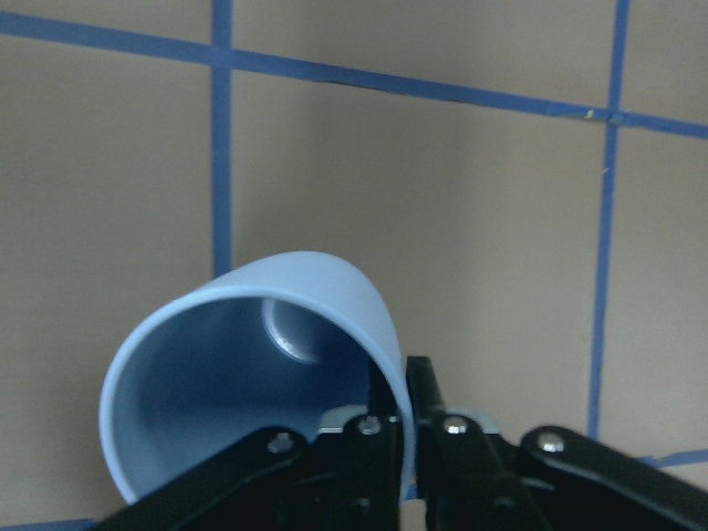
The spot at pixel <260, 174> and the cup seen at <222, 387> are 11.9 centimetres apart.
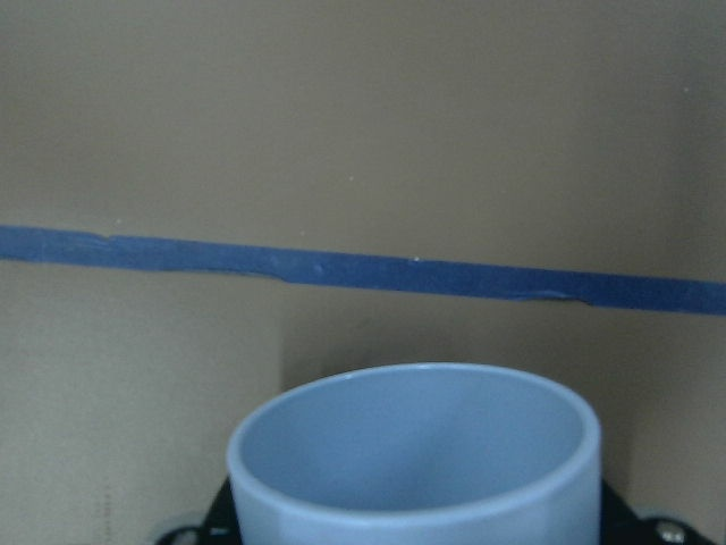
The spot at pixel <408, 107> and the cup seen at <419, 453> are 10.1 centimetres apart.
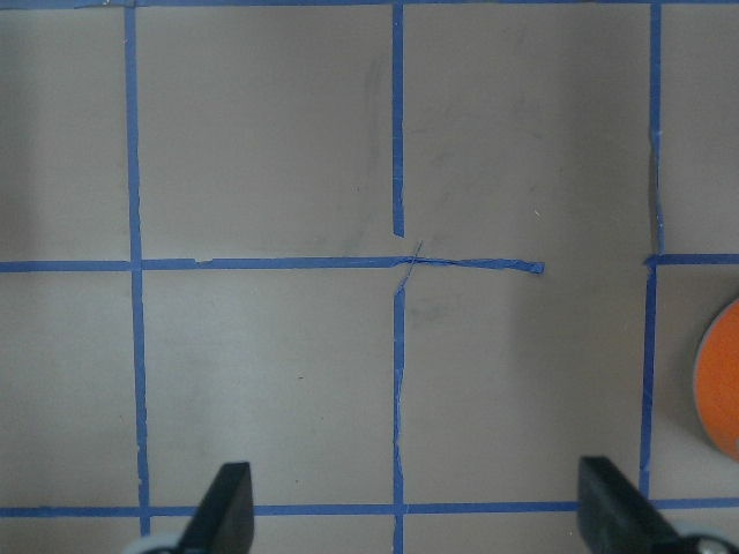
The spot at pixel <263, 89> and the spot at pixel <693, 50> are 39.6 centimetres apart.
